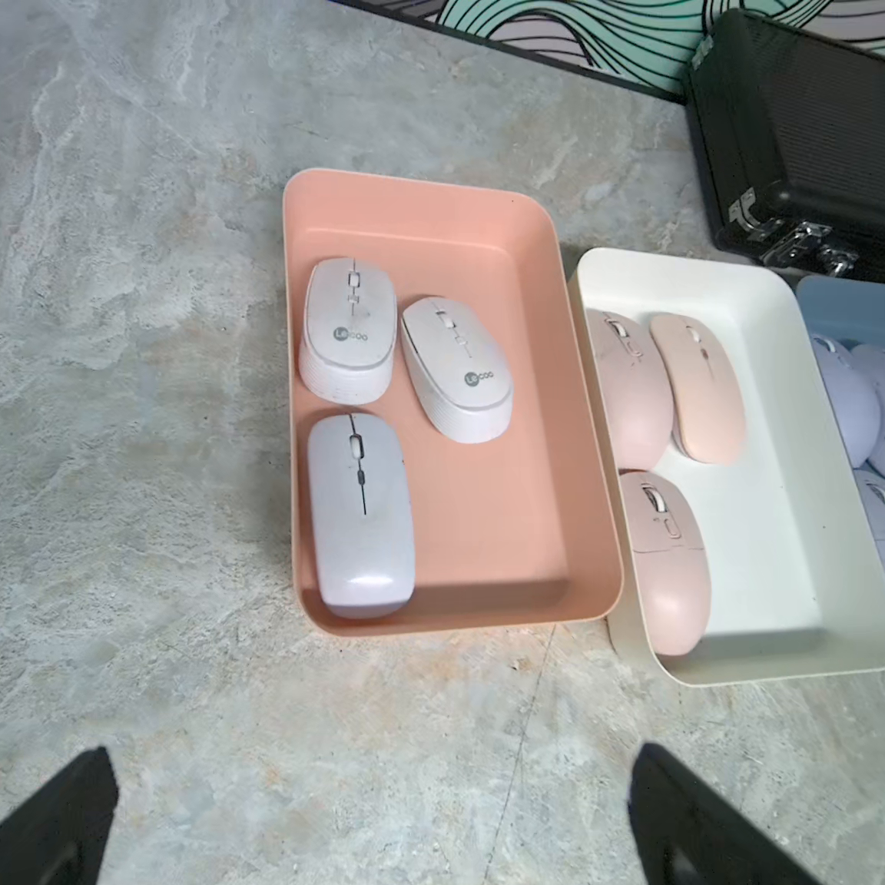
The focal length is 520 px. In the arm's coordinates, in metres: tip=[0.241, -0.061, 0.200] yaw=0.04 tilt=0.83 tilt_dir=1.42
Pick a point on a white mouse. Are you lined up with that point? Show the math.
White mouse: pixel (357, 469)
Going straight down, the gripper lands at: (297, 698)
Gap right in the picture ≈ 0.027 m
Gap up in the picture ≈ 0.113 m
Picture right, in the arm's axes = (cos(yaw), sin(yaw)) = (cos(0.04), sin(0.04)) = (0.999, 0.040)
Picture up, in the arm's axes = (-sin(yaw), cos(yaw)) = (-0.040, 0.999)
Move = gap right × picture right + gap up × picture up = 0.027 × (0.999, 0.040) + 0.113 × (-0.040, 0.999) = (0.022, 0.114) m
Target = tip + move = (0.241, -0.061) + (0.022, 0.114) = (0.263, 0.053) m
Length of the move = √(0.022² + 0.114²) = 0.116 m
Lined up (within 0.02 m)? 0.116 ≥ 0.02, so no
